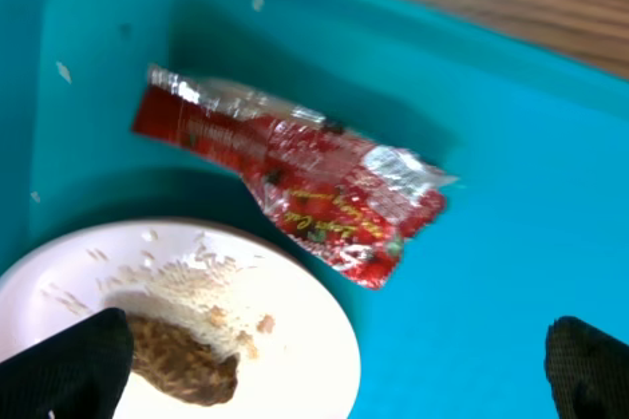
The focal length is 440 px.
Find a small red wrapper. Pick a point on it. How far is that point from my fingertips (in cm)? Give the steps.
Where the fingertips would meet: pixel (337, 333), depth ≈ 9.5 cm
Small red wrapper: pixel (344, 190), depth ≈ 17.6 cm
Forward = object depth − fingertip depth = 17.6 − 9.5 = 8.1 cm
Right of the fingertips ≈ 0.2 cm
Down from the fingertips ≈ -2.9 cm
Straight-line distance = √(forward² + right² + down²) = √(8.1² + 0.2² + (-2.9)²) = 8.6 cm
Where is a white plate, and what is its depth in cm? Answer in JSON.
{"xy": [70, 279], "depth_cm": 21.1}
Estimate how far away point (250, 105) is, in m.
0.164
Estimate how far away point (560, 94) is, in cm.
19.8
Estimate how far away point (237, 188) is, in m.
0.203
